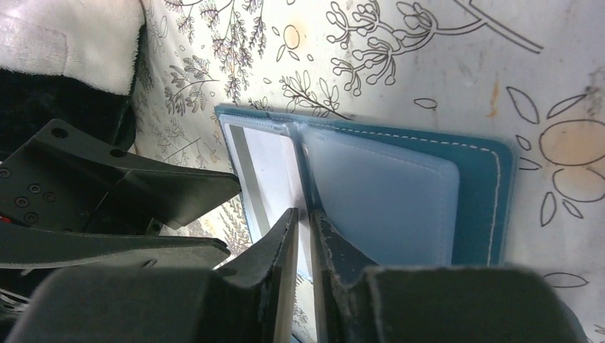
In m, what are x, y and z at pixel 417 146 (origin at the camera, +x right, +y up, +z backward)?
(0.035, 0.009, -0.096)

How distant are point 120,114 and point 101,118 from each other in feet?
0.048

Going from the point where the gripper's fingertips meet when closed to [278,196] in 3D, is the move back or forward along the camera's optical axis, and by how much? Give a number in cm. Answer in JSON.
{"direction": "forward", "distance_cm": 1.9}

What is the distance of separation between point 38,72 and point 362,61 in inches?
9.37

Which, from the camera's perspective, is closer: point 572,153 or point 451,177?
point 572,153

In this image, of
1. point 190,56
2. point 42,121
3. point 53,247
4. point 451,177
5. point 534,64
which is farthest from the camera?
point 42,121

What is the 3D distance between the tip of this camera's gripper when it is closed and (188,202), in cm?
9.0

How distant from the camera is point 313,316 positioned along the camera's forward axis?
8.47 inches

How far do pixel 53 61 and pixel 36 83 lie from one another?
27 millimetres

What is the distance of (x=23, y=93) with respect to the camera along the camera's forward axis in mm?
226

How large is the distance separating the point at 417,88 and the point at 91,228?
196mm

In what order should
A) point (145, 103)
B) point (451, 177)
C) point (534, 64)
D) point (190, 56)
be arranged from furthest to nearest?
point (145, 103), point (190, 56), point (451, 177), point (534, 64)

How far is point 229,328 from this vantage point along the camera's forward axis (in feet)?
0.143

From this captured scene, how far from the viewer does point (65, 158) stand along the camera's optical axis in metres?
0.180

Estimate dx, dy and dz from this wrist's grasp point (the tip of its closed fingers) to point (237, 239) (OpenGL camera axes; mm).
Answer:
(-59, -38, -121)

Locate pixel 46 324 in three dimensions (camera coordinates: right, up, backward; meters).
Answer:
(-0.025, -0.014, -0.029)

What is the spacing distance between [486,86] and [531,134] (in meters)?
0.016

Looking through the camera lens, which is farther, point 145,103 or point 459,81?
point 145,103

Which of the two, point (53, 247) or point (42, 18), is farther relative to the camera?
point (42, 18)

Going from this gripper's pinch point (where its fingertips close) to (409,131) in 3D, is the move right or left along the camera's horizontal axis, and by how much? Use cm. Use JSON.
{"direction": "right", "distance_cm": 3.4}

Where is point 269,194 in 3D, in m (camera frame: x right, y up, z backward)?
(-0.020, -0.011, -0.175)

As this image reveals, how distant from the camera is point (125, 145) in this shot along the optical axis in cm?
34.5

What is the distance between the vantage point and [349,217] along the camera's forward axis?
132mm

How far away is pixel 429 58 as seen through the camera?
0.083m

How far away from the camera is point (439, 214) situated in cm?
9.6

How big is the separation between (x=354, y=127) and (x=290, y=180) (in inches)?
1.94

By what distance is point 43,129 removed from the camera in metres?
0.177
